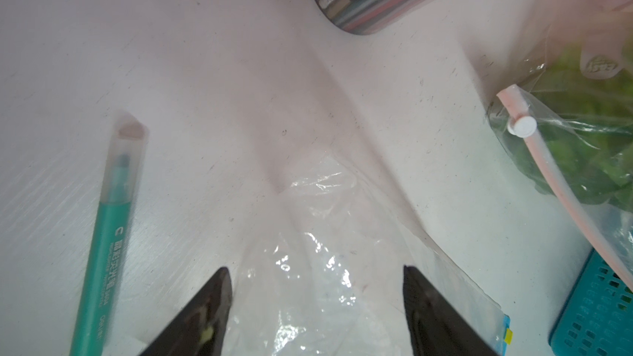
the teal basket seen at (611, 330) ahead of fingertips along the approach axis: 10 centimeters.
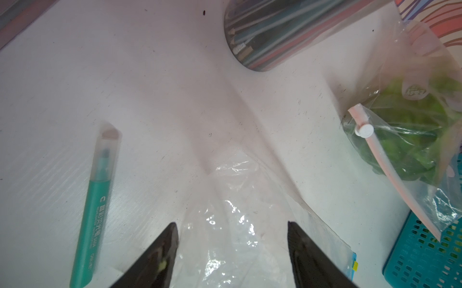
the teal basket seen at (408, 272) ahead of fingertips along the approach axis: 10 centimeters.
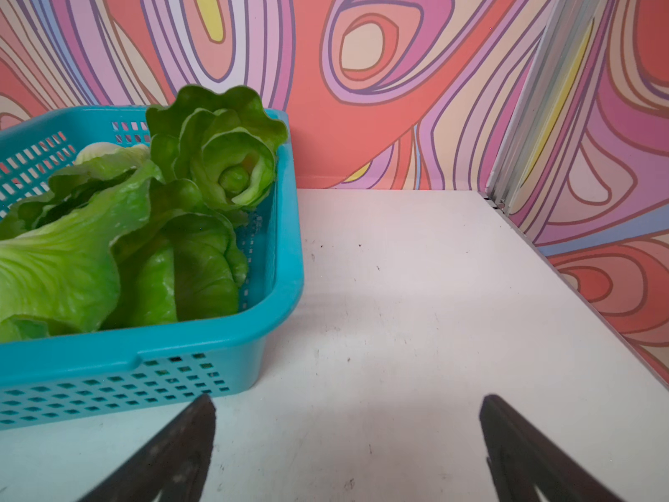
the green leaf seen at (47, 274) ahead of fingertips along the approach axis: 6 centimeters.
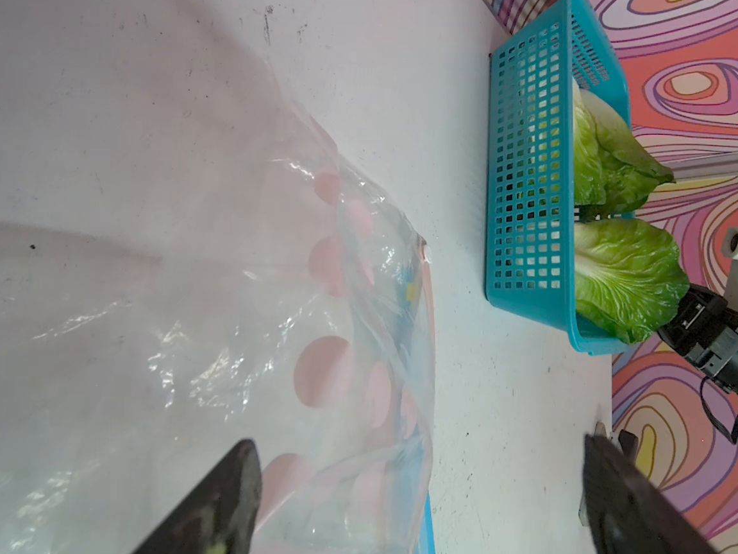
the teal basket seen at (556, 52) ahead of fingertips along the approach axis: 39 centimeters.
